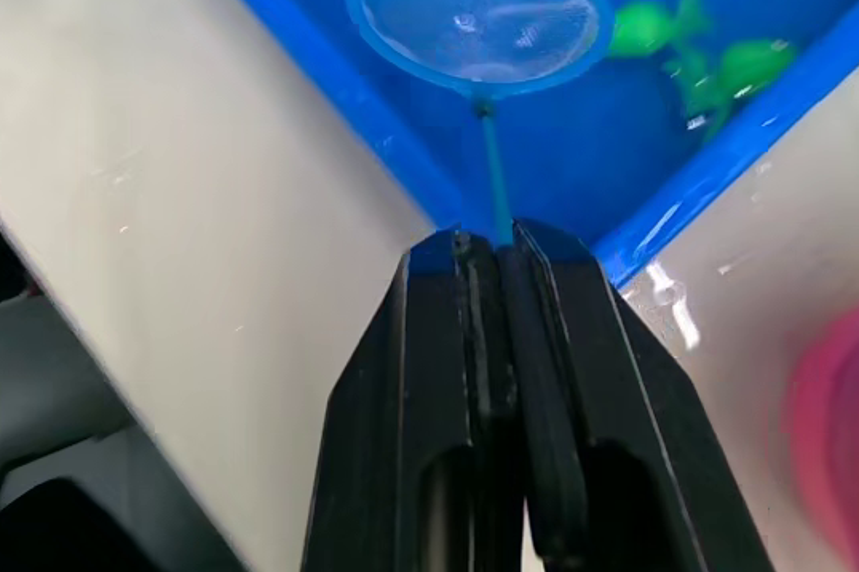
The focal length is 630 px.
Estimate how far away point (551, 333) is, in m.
0.066
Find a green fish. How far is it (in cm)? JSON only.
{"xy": [647, 27], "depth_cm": 20.3}
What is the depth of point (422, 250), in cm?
7.8
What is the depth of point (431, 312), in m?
0.067
